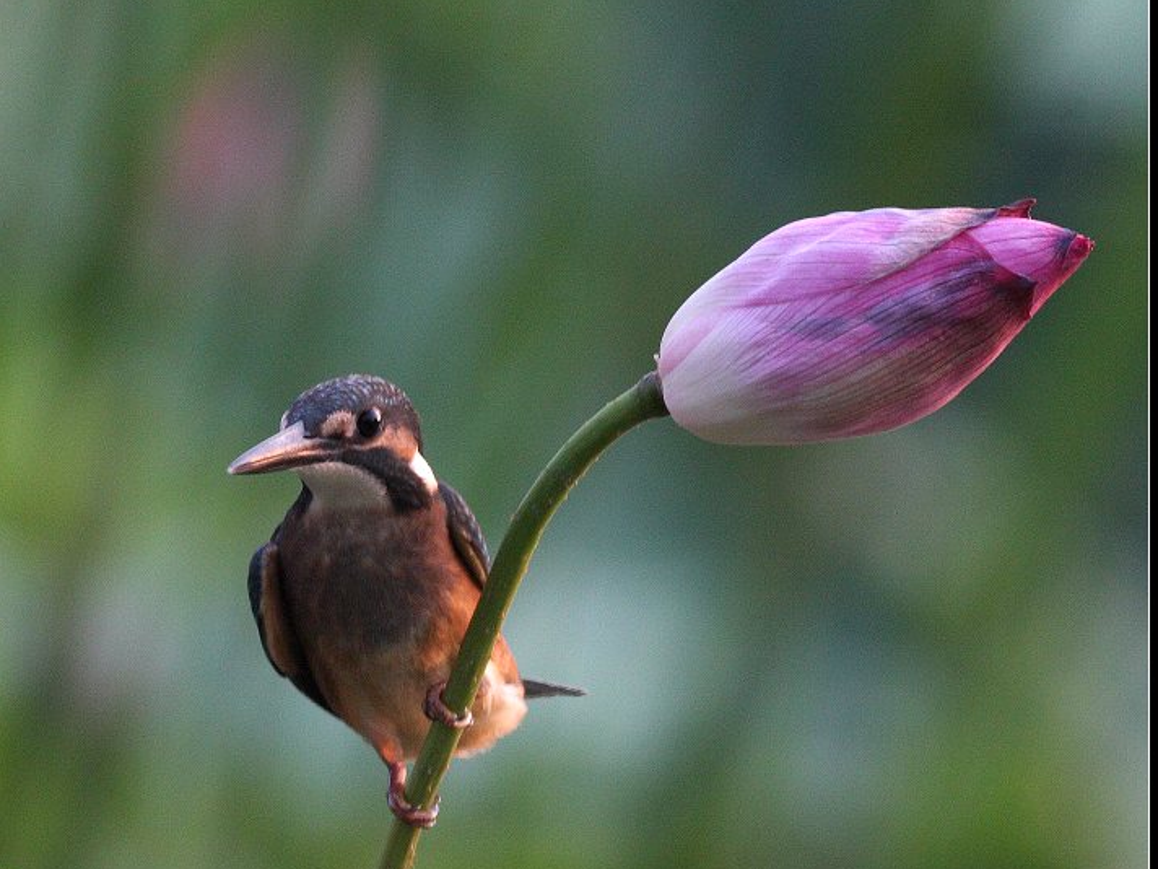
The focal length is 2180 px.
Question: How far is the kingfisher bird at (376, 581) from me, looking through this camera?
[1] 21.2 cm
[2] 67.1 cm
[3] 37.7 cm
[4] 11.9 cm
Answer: 2

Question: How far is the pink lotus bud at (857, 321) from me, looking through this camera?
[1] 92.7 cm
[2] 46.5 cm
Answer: 2

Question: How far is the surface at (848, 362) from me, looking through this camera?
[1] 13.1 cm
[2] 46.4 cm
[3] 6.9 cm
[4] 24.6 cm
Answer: 2

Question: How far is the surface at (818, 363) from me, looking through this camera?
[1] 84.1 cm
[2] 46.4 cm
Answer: 2

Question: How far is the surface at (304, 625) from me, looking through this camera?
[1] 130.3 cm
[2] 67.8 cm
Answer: 2

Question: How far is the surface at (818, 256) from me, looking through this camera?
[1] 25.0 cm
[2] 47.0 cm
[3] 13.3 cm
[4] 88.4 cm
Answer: 2

